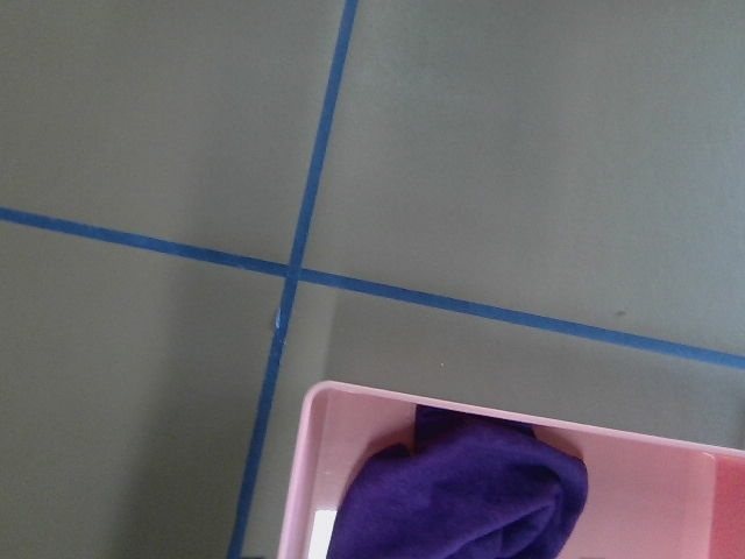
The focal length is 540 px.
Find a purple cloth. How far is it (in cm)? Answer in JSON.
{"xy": [480, 492], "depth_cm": 38.9}
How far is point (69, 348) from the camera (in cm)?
41.6
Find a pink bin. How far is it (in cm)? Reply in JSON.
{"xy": [666, 500], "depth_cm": 41.7}
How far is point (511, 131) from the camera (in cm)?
44.8
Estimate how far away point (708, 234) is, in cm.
44.5
